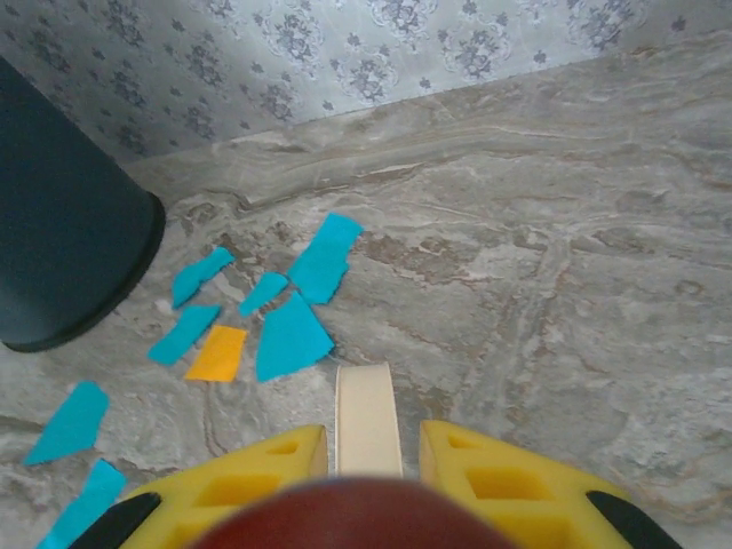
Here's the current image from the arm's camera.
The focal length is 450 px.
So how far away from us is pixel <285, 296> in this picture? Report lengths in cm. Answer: 39.2 cm
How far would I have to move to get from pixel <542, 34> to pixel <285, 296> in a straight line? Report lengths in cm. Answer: 34.4 cm
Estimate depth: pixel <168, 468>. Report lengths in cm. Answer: 33.6 cm
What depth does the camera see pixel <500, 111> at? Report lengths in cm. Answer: 43.3 cm
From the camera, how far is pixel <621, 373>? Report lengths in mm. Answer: 266 mm
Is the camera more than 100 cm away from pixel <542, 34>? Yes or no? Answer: no
